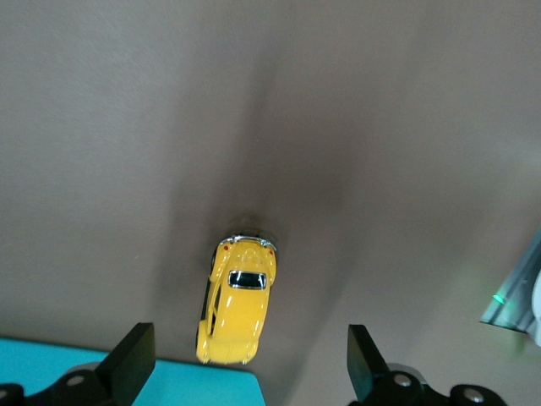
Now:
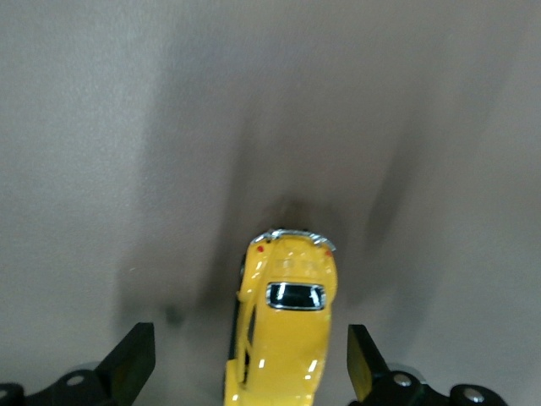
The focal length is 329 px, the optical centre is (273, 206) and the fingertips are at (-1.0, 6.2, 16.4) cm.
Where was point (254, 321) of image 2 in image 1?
[219, 295]
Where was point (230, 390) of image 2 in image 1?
[201, 339]
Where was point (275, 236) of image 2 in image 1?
[236, 239]
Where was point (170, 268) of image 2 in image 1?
[163, 257]
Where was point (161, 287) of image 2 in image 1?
[156, 269]
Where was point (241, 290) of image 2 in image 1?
[212, 274]
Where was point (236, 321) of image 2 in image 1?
[207, 294]
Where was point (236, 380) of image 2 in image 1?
[205, 333]
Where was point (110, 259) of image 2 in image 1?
[122, 250]
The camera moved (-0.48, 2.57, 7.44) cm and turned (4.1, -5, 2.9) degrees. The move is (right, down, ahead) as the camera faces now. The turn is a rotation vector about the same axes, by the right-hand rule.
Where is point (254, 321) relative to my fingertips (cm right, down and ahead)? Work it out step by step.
Match in image 1: (219, 295)
Lens distortion: small
Corrected for the turn = (219, 295) rotated by (-4.1, 5, -2.9) degrees = (252, 322)
Shift in x = 252 - 254 = -2 px, too small to triangulate
Estimated depth ≈ 13.9 cm
Right of the camera = (x - centre x) · depth / focal length = (254 - 273) · 13.9 / 329 = -0.8 cm
Down from the camera = (y - centre y) · depth / focal length = (321 - 206) · 13.9 / 329 = 4.9 cm
From the fingertips = (right, down, depth) - fingertips = (-0.8, 4.9, 13.9) - (-1.0, 6.2, 16.4) = (0.2, -1.3, -2.5) cm
Would closing now pinch that exact spot? maybe
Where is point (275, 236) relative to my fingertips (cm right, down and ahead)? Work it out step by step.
Match in image 1: (236, 239)
Lens distortion: small
Corrected for the turn = (236, 239) rotated by (-4.1, 5, -2.9) degrees = (267, 264)
Shift in y = 264 - 236 = 28 px
Pixels from centre = 264 - 206 = 58 px
Depth = (focal length · move down - pixels from centre · move ahead) / shift = (329 · 2.57 - 58 · 7.44) / 28 = (845.53 - 431.52) / 28 = 414.01 / 28 = 14.8 cm
Right of the camera = (x - centre x) · depth / focal length = (275 - 273) · 14.8 / 329 = 0.1 cm
Down from the camera = (y - centre y) · depth / focal length = (236 - 206) · 14.8 / 329 = 1.3 cm
From the fingertips = (right, down, depth) - fingertips = (0.1, 1.3, 14.8) - (-1.0, 6.2, 16.4) = (1.1, -4.9, -1.6) cm
Would closing now pinch that exact spot? no
